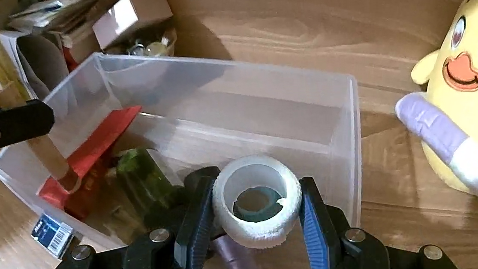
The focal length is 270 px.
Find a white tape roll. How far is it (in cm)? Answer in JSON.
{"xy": [255, 171], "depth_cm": 11.6}
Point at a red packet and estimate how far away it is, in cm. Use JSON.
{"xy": [91, 157], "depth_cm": 19.1}
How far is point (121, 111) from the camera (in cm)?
25.1
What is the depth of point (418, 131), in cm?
16.3
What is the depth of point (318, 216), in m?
0.084
